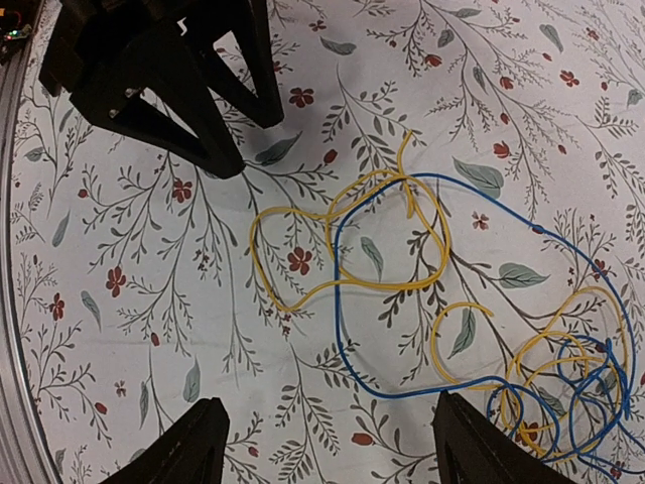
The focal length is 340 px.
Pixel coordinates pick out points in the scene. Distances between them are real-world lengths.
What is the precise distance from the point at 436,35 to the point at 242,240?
0.196 metres

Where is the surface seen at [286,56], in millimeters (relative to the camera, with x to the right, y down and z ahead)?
(-26, -127, 216)

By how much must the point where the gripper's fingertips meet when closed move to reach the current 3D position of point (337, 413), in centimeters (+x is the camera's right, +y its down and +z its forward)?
(0.5, 3.8, 7.0)

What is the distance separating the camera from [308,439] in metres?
0.162

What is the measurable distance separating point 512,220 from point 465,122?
0.066 metres

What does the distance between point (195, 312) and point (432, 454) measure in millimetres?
154

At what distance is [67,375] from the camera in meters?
0.182

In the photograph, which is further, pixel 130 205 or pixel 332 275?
pixel 130 205

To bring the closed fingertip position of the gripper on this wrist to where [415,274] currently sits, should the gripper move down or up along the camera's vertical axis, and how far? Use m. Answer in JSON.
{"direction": "up", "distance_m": 0.034}

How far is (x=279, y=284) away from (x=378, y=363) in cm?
6.6

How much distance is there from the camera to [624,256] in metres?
0.162

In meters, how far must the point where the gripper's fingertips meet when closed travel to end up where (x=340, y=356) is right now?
0.078

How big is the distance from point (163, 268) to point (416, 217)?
150mm

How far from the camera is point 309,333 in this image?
17.4 centimetres

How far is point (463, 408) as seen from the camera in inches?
3.12

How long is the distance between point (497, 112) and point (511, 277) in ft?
0.345

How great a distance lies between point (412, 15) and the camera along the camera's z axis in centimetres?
21.5

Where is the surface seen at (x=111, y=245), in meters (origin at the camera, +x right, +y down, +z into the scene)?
(-0.141, 0.004, 0.199)

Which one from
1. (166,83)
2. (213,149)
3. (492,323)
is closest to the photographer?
(166,83)

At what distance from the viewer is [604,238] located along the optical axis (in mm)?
166

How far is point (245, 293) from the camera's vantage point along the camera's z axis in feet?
0.599

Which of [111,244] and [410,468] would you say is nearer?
[410,468]

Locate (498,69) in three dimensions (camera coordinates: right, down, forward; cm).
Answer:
(12.1, -11.9, 19.8)

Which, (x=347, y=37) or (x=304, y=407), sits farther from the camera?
(x=347, y=37)

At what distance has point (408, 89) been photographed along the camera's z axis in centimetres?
20.0

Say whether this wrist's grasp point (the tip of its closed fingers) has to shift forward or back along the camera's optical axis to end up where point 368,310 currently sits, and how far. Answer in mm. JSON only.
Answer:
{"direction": "forward", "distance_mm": 81}

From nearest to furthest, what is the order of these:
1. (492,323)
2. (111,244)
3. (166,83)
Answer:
(166,83) < (492,323) < (111,244)
